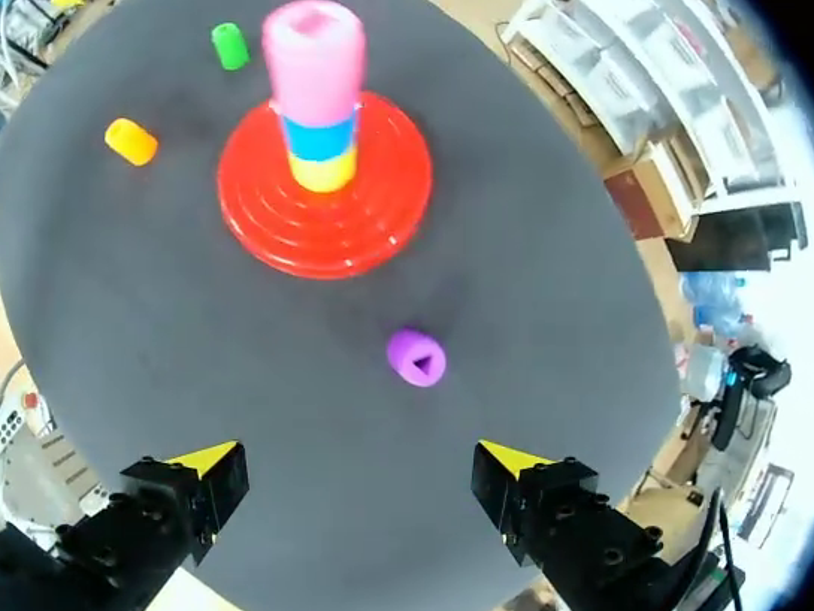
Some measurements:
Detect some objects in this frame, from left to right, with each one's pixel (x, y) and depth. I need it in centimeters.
- yellow cylinder block: [332, 175], 19.2 cm
- red round plate: [351, 230], 21.9 cm
- cardboard box: [586, 117], 96.2 cm

